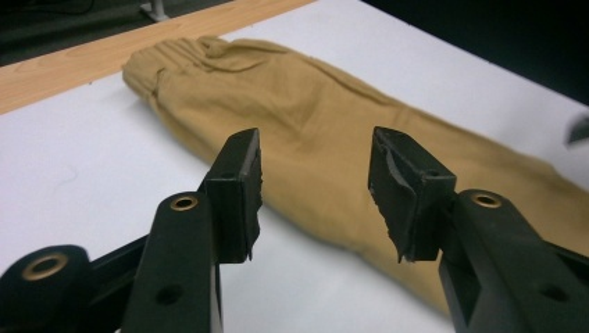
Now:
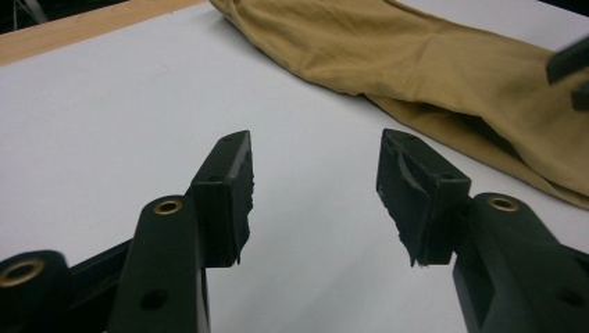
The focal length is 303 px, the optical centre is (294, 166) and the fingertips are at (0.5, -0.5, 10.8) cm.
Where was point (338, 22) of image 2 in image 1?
[275, 119]
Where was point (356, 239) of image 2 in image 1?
out of view
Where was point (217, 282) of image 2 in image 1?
out of view
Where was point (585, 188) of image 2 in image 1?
out of view
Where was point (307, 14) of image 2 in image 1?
[236, 108]
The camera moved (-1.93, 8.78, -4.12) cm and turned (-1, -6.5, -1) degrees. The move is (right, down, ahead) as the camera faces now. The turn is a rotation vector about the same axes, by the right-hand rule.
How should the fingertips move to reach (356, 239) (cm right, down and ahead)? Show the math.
Match in image 1: out of view, so can't triangulate
Depth ≈ 18.2 cm
Right of the camera = (x - centre x) * depth / focal length = (356 - 294) * 18.2 / 303 = 3.7 cm
Down from the camera = (y - centre y) * depth / focal length = (239 - 166) * 18.2 / 303 = 4.4 cm
Offset = (right, down, depth) - fingertips = (3.7, 4.4, 18.2) - (0.5, -0.5, 10.8) = (3.2, 4.9, 7.4) cm
Between the fingers? no
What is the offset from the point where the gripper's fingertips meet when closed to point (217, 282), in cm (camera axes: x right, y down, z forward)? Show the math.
Match in image 1: out of view, so can't triangulate
Depth ≈ 16.1 cm
Right of the camera = (x - centre x) * depth / focal length = (217 - 294) * 16.1 / 303 = -4.1 cm
Down from the camera = (y - centre y) * depth / focal length = (282 - 166) * 16.1 / 303 = 6.2 cm
Offset = (right, down, depth) - fingertips = (-4.1, 6.2, 16.1) - (0.5, -0.5, 10.8) = (-4.6, 6.7, 5.3) cm
Between the fingers? no
